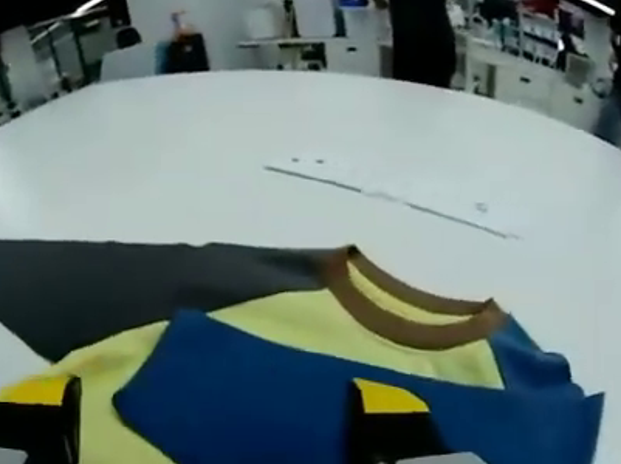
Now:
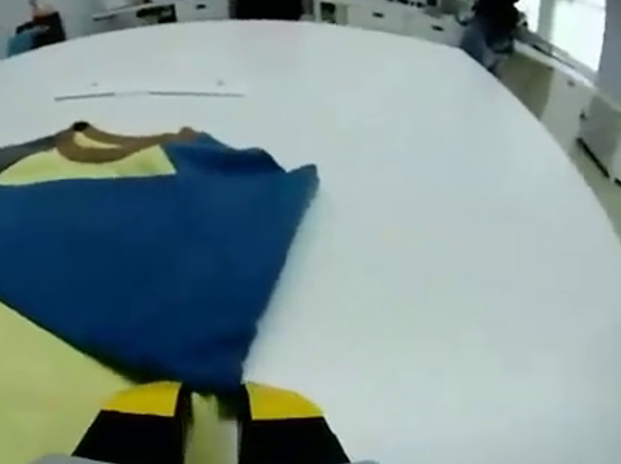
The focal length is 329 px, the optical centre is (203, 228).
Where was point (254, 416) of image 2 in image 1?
on the gripper
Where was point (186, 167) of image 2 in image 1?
[514, 381]
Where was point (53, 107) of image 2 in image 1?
[265, 181]
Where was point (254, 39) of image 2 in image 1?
[470, 128]
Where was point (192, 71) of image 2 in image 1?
[439, 176]
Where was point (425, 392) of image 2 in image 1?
out of view
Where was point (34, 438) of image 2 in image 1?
out of view
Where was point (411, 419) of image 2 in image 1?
out of view
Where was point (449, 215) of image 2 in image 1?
out of view
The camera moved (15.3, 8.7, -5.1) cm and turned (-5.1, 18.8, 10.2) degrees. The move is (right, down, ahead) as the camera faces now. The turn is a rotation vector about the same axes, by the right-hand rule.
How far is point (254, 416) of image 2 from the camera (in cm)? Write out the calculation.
Same point in image 1: it moves with the camera, so can't triangulate
Depth by eye ≈ 8.0 cm
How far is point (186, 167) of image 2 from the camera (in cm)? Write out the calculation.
Same point in image 1: (514, 381)
Lens distortion: too large to triangulate
Depth by eye ≈ 21.9 cm
